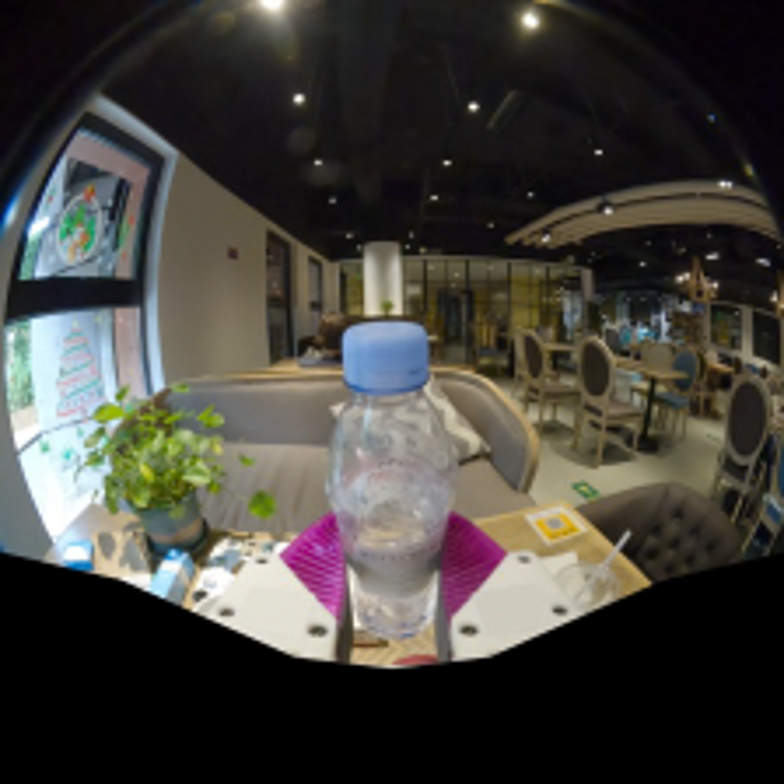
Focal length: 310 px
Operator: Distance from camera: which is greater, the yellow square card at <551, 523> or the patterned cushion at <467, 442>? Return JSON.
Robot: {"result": "patterned cushion"}
